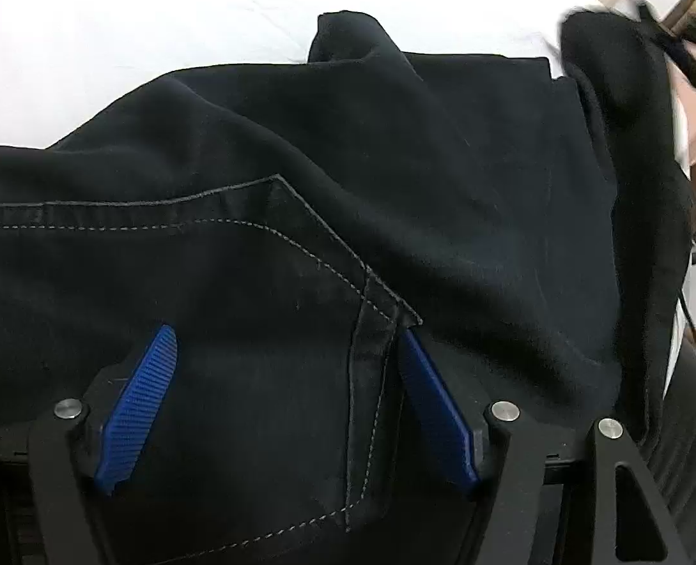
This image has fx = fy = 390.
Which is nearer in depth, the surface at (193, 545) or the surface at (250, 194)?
The surface at (193, 545), it seems.
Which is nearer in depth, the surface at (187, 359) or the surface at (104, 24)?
The surface at (187, 359), it seems.
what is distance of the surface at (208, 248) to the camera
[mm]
Around 124mm.
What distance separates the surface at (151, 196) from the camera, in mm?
The camera is 119mm from the surface at (151, 196).
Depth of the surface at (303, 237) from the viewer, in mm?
Its depth is about 130mm.
